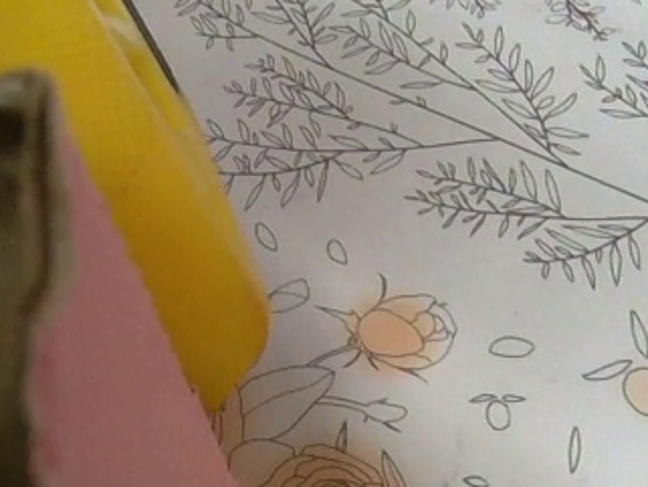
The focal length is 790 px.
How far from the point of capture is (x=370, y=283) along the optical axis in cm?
16.7

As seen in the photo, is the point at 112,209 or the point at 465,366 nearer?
the point at 112,209

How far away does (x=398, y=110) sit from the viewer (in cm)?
18.5

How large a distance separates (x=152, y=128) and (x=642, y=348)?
123 mm

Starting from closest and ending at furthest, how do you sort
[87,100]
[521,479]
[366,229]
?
[87,100], [521,479], [366,229]

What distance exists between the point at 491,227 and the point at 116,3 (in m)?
0.108

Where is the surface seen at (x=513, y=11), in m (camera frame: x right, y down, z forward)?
(0.045, -0.055, 0.196)

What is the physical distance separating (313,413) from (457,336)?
0.033 meters

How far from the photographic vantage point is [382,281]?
16.7 centimetres

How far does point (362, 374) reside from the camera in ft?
0.521

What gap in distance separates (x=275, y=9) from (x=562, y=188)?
8.1cm

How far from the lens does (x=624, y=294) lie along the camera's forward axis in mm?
167

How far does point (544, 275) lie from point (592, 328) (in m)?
0.014

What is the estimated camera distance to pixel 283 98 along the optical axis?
0.613 feet

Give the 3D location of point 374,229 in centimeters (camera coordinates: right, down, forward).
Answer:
(1.0, -0.3, 17.2)

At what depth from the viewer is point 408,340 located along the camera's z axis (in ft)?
0.532

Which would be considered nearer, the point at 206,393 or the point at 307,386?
the point at 206,393

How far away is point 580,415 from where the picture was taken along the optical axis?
15.6 cm

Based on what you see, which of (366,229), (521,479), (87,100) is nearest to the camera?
(87,100)

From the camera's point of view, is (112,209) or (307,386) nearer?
(112,209)

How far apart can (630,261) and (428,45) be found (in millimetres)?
67

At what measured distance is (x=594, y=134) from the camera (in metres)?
0.182

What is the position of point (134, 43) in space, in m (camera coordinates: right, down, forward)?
(-0.020, -0.021, 0.081)
